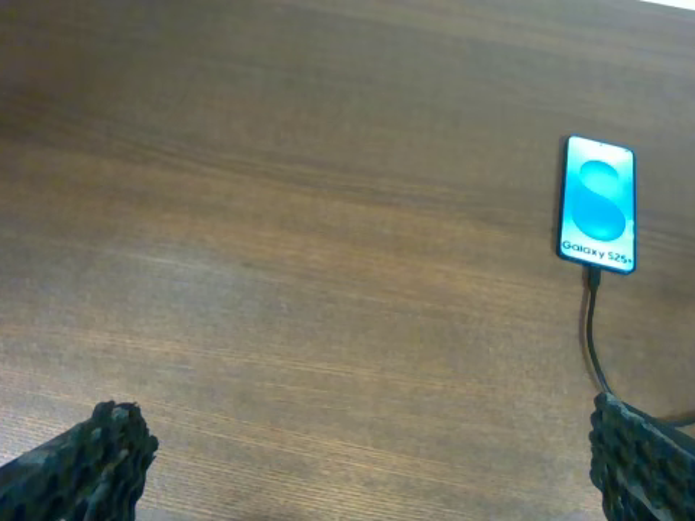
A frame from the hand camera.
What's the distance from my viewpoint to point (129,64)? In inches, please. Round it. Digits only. 21
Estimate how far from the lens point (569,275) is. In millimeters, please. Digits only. 435
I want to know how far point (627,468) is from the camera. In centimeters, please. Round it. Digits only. 8
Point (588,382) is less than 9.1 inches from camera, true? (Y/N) N.
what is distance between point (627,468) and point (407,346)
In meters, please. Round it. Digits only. 0.32
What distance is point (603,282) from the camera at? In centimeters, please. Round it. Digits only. 43
